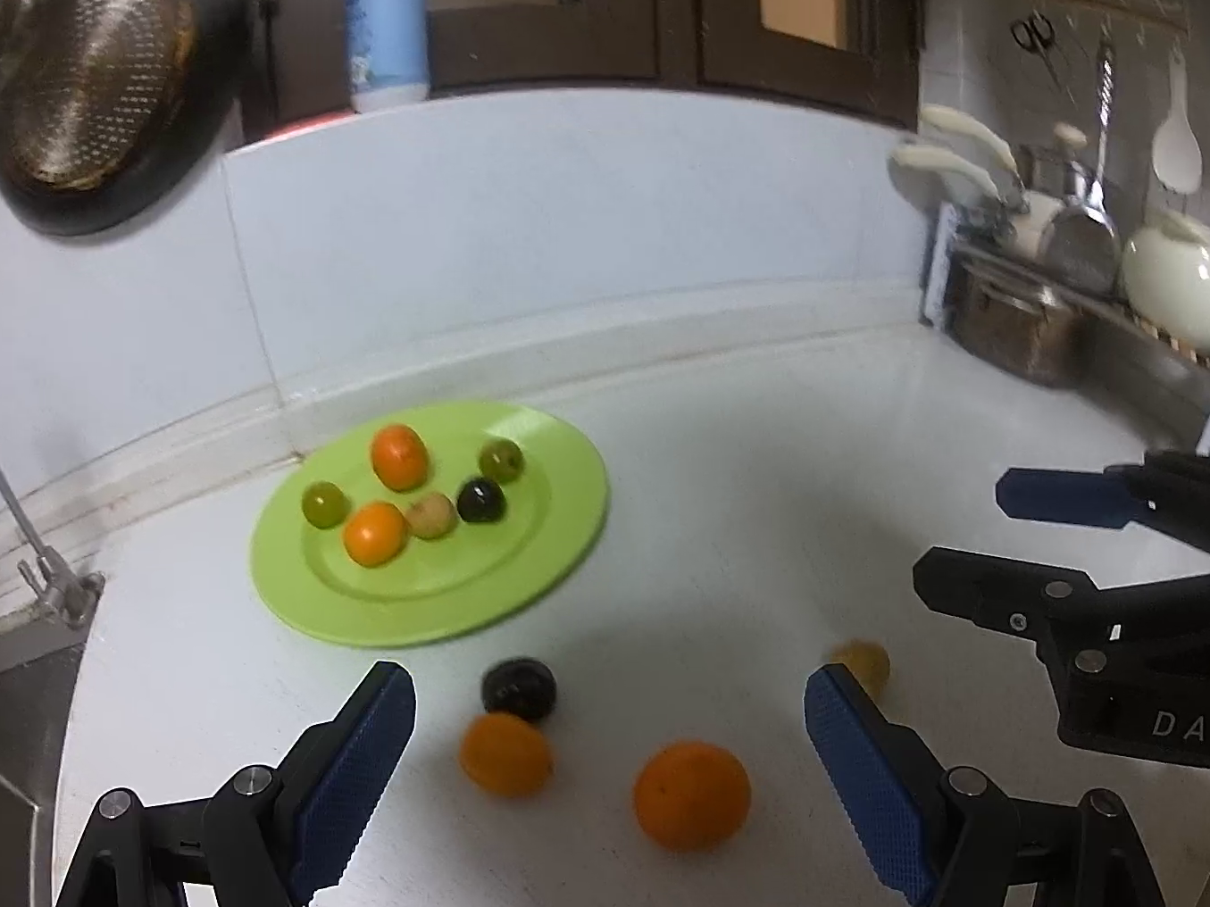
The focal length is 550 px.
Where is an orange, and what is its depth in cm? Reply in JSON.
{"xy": [693, 790], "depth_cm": 16.0}
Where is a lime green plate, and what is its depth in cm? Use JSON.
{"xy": [449, 585], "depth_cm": 27.1}
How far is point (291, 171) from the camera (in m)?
0.273
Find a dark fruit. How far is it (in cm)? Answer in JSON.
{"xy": [519, 686], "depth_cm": 20.5}
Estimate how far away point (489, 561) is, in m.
0.284
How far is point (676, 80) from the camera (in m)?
0.392
